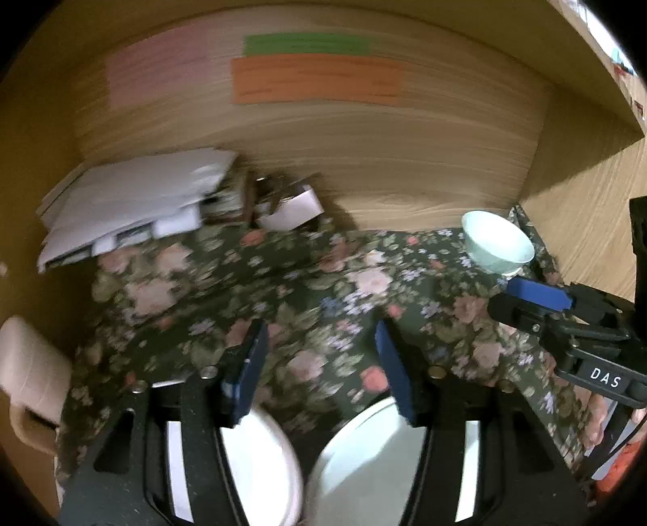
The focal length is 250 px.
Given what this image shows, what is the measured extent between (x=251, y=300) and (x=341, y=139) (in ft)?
0.758

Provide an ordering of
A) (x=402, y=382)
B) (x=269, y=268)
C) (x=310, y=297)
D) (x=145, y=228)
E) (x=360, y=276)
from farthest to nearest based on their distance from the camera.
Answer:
(x=360, y=276)
(x=310, y=297)
(x=269, y=268)
(x=145, y=228)
(x=402, y=382)

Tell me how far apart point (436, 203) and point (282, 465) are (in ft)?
1.364

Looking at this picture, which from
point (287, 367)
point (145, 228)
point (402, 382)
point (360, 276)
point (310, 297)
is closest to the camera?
point (402, 382)

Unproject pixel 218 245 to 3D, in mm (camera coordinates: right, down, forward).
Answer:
(-99, -15, 224)

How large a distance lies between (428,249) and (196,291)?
0.341 m

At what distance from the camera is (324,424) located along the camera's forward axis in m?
0.190

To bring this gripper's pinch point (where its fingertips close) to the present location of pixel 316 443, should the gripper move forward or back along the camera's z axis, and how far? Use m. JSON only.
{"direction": "forward", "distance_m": 0.043}

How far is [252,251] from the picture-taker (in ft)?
0.800

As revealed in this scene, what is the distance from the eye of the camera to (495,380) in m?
0.207

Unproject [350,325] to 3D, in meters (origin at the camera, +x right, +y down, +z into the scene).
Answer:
(0.030, 0.071, 0.269)

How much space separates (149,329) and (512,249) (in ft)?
1.887

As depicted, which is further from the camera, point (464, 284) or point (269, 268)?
point (464, 284)

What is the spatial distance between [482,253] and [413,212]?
0.133 meters

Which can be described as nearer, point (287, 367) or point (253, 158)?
point (287, 367)

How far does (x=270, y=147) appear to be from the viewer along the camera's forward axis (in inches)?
11.40

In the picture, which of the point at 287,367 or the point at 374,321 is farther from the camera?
the point at 374,321

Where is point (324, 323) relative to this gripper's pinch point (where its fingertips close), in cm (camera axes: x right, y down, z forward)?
(0.1, 3.3, 13.9)

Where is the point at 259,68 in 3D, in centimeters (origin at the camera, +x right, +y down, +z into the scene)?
(-7.2, -21.9, 21.5)

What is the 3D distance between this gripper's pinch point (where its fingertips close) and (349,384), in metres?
0.127

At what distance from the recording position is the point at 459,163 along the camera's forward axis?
0.335 metres

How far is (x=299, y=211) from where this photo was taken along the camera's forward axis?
28.1 cm

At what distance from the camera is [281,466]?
12.5cm

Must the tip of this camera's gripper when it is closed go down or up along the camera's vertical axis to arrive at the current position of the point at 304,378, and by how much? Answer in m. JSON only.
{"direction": "down", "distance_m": 0.080}

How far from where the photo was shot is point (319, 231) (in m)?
0.311

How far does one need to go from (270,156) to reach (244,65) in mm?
127

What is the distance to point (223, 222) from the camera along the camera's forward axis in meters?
0.226
